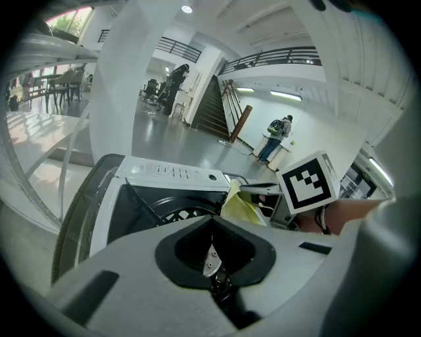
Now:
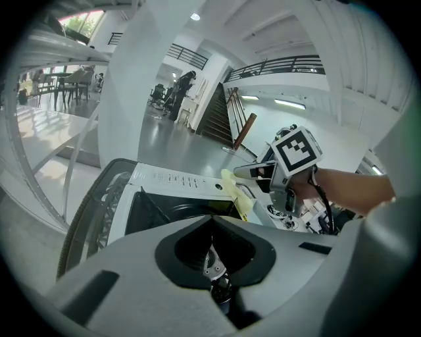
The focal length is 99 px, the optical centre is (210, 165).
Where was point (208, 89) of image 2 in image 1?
[202, 81]
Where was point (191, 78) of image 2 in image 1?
[184, 71]
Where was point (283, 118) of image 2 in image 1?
[279, 110]
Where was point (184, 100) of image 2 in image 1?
[178, 94]
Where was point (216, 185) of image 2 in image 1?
[209, 175]
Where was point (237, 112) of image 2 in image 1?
[232, 105]
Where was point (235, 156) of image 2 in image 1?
[232, 149]
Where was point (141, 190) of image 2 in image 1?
[126, 182]
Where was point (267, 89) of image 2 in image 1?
[262, 80]
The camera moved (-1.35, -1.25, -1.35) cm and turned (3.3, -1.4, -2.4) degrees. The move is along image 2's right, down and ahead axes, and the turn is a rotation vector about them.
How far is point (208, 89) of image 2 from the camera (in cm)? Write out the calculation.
Match in image 1: (202, 81)
Lens distortion: too large to triangulate
Estimated depth ≈ 212.2 cm
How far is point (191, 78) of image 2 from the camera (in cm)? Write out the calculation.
Match in image 1: (184, 71)
Lens distortion: too large to triangulate
Estimated depth ≈ 220.7 cm
